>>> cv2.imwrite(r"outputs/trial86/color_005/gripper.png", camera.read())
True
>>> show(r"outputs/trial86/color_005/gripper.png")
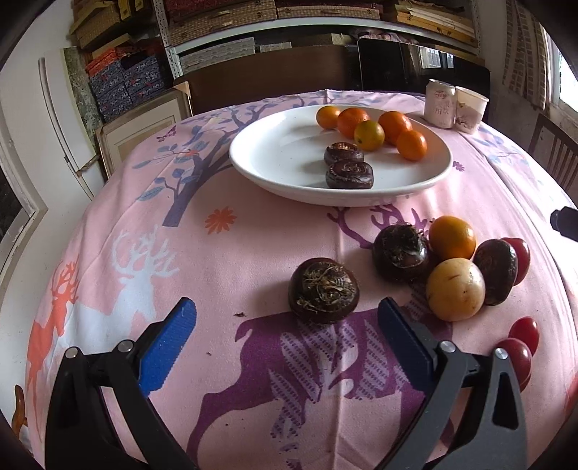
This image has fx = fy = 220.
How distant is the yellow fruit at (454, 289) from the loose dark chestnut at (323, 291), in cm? 7.8 cm
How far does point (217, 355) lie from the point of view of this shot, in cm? 12.1 cm
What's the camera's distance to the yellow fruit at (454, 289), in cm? 9.7 cm
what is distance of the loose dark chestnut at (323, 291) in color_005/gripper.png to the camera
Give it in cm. 11.6 cm
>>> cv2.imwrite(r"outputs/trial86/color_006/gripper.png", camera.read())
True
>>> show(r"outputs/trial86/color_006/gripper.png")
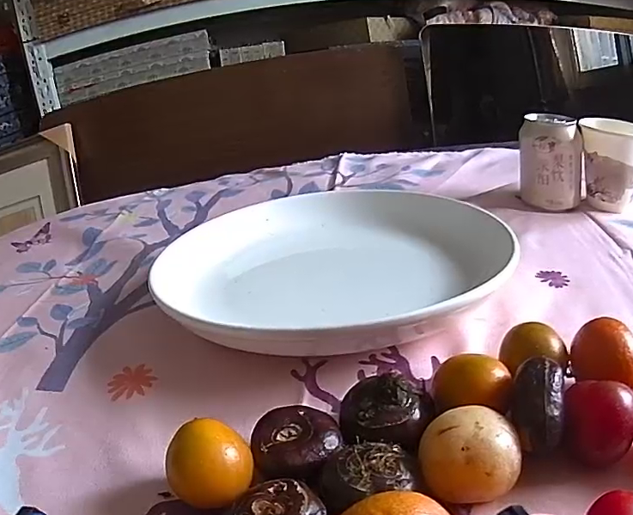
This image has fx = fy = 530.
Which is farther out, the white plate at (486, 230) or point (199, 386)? The white plate at (486, 230)
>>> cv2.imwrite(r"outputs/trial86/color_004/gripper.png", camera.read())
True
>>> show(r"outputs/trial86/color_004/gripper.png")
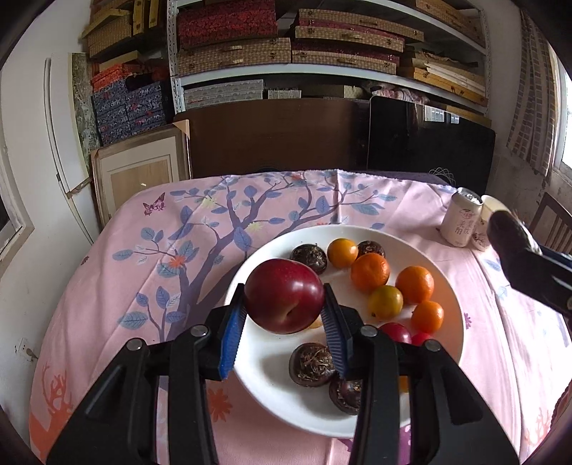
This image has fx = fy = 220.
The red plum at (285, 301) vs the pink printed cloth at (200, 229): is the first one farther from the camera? No
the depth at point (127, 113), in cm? 86.9 cm
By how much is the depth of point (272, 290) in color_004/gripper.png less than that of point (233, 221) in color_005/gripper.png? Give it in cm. 10.3 cm
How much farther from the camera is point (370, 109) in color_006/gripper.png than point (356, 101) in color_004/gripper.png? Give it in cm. 38.1 cm
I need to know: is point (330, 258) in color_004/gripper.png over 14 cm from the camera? Yes
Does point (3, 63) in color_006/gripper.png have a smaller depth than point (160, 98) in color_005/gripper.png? No
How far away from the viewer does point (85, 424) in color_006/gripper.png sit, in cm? 26.6 cm
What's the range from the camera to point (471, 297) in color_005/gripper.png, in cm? 9.1 cm
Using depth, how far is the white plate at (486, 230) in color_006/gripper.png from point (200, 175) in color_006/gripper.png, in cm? 97.2 cm
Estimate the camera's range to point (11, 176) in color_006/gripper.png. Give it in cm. 114.5 cm
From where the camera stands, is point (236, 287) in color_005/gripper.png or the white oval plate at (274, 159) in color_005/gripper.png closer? Point (236, 287) in color_005/gripper.png
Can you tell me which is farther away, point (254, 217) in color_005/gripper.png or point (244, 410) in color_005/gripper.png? Point (254, 217) in color_005/gripper.png
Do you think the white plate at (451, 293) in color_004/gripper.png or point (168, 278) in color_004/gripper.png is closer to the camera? The white plate at (451, 293) in color_004/gripper.png
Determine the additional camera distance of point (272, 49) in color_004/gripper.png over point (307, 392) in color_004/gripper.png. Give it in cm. 56.6 cm
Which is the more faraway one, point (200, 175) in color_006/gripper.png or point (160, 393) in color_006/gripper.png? Point (200, 175) in color_006/gripper.png
